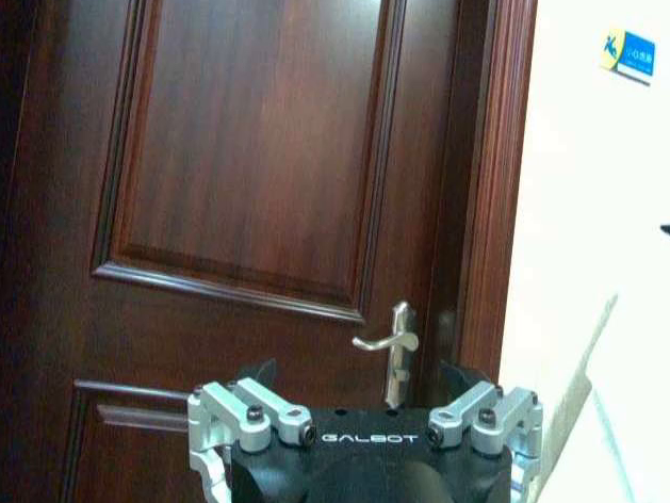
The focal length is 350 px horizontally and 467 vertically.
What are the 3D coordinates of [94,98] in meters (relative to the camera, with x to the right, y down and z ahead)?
(-0.369, -0.175, 0.535)

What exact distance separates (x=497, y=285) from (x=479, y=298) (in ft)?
0.113

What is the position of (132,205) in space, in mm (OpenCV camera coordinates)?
(-317, -54, 546)

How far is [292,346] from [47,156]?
42.8 centimetres

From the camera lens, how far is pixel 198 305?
0.563 m

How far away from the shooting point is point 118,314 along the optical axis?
1.772 ft

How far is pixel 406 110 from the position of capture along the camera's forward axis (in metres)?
0.637

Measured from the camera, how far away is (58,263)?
52.4 centimetres

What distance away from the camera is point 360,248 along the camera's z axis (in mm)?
620

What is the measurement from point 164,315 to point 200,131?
22.9cm

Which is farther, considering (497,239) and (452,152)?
(452,152)

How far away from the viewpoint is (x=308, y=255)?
0.602 metres

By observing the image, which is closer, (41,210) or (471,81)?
(41,210)

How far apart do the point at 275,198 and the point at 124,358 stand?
30.1cm

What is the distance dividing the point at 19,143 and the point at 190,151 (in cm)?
23.2

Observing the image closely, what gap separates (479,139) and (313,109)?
0.282m

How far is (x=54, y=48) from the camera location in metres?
0.525

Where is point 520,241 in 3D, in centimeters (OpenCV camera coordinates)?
(31.0, -1.3, 57.6)

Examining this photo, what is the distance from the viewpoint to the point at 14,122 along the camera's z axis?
1.667 feet

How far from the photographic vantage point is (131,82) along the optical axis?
0.545 meters
